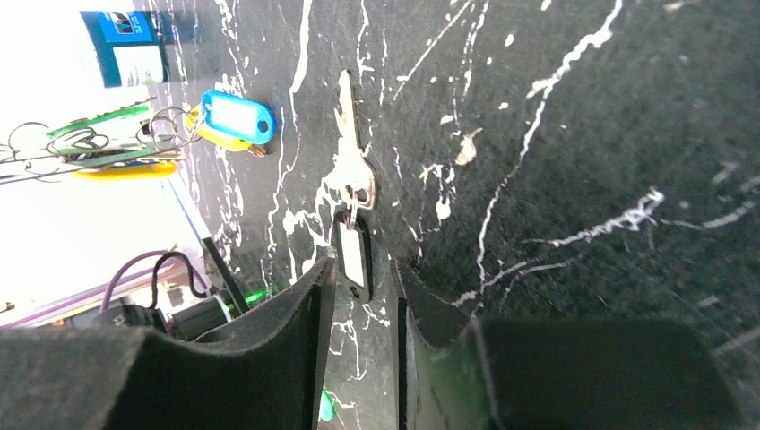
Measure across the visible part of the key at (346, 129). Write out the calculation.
Physical span: about 4.9 cm
Edge pixels: (338, 86), (362, 209)
Span in the image = sqrt((362 - 338)^2 + (209 - 86)^2) = 125 px
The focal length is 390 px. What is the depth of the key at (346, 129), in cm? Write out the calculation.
Depth = focal length * physical span / span in the image = 390 * 4.9 / 125 = 15.3 cm
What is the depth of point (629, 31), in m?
0.071
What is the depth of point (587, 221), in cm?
8.8
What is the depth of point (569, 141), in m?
0.086
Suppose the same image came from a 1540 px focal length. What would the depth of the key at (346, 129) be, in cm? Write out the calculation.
Depth = focal length * physical span / span in the image = 1540 * 4.9 / 125 = 60.4 cm
